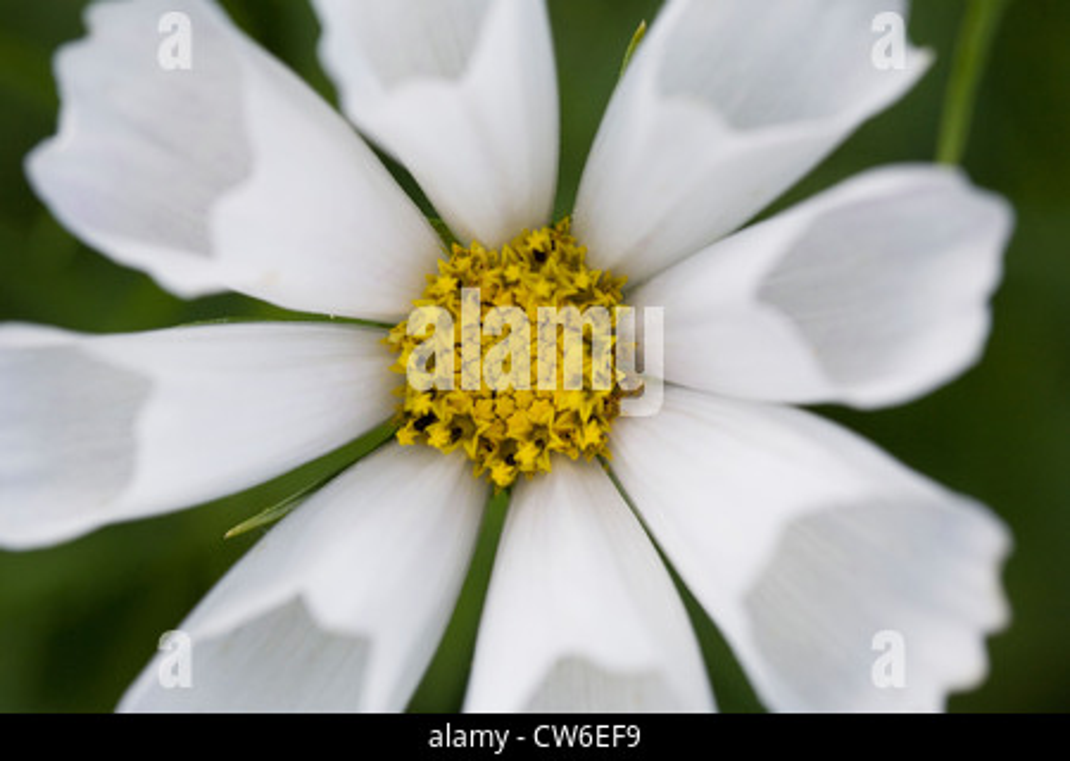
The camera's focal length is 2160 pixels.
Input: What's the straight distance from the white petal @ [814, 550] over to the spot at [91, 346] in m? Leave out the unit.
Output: 0.050
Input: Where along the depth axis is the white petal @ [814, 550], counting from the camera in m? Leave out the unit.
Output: 0.145
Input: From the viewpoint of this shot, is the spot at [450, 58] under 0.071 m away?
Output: No
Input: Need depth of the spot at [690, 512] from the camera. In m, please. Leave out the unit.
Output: 0.147
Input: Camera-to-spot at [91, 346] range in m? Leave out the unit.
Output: 0.143
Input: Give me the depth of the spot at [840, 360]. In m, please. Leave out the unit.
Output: 0.141
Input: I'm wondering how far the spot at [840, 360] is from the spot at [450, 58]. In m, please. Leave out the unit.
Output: 0.034
